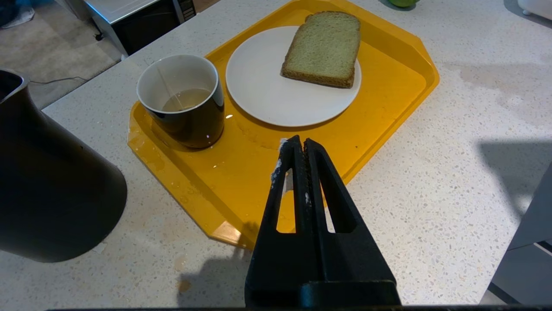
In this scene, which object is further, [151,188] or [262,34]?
[262,34]

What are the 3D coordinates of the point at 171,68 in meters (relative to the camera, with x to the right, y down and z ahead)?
(-0.125, -0.106, 0.334)

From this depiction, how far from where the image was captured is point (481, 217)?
331 millimetres

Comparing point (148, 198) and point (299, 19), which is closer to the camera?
point (148, 198)

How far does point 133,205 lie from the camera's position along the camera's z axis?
34.2cm

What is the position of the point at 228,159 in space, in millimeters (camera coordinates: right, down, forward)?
(-63, 3, 369)

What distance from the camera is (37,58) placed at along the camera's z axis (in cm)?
162.5

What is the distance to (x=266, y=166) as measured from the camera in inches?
14.32

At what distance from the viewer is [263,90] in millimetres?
414

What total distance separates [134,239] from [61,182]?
104 mm

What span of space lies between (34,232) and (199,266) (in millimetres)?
155

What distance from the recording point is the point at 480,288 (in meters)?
0.294

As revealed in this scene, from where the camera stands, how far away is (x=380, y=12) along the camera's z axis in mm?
520

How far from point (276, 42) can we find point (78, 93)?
319mm

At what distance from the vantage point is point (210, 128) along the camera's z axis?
342 mm

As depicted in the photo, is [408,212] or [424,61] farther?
[424,61]

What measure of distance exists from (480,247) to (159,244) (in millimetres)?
363
